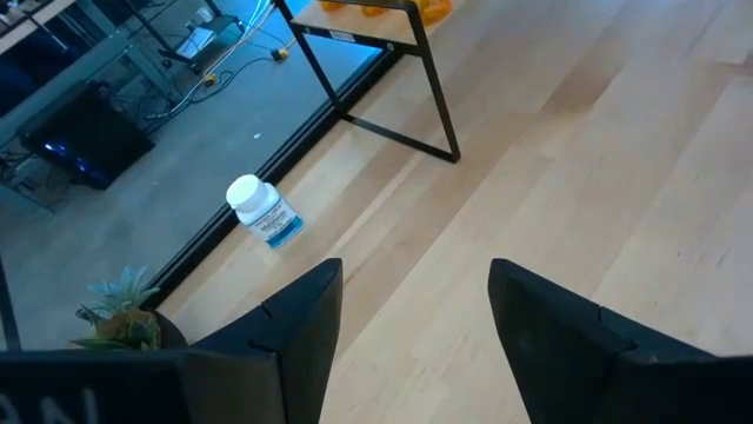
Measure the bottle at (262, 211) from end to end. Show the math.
Actual size ~ 9.0 cm
Opposite edges: (236, 180), (288, 240)
Size in the image = sqrt((288 - 236)**2 + (240 - 180)**2) = 79 px
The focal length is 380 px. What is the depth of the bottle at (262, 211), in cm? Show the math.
Distance = focal length * actual size / size in the image = 380 * 9.0 / 79 = 43.3 cm
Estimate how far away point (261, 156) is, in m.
2.058
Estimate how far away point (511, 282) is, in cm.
8.9
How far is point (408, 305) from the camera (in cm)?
34.9
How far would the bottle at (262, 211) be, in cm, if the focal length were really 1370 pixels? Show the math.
Distance = focal length * actual size / size in the image = 1370 * 9.0 / 79 = 156.1 cm
